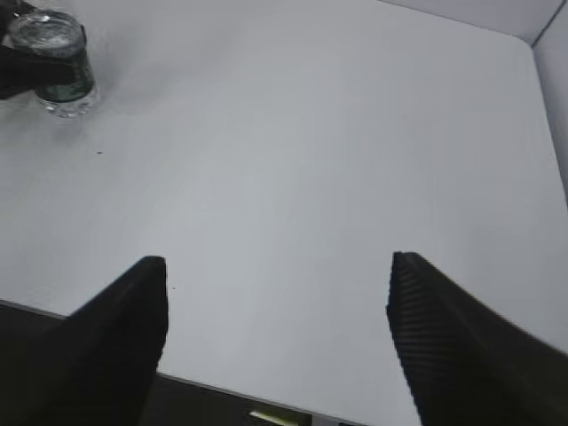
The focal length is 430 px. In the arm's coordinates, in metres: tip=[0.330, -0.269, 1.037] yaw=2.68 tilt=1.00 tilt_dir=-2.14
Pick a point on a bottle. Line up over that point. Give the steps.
Bottle: at (81, 78)
Where the gripper would land: (219, 412)
Offset right in the image ≈ -0.156 m
Offset up in the image ≈ 0.287 m
Image right, in the arm's axes = (cos(yaw), sin(yaw)) = (cos(2.68), sin(2.68)) = (-0.895, 0.445)
Image up, in the arm's axes = (-sin(yaw), cos(yaw)) = (-0.445, -0.895)
Move = offset right · image right + offset up · image up = -0.156 · (-0.895, 0.445) + 0.287 · (-0.445, -0.895) = (0.012, -0.326) m
Goal = tip + move = (0.330, -0.269) + (0.012, -0.326) = (0.342, -0.595) m
Distance to move = √(0.012² + (-0.326)²) = 0.326 m
Lined up to begin with (within 0.02 m)? 0.326 ≥ 0.02, so no
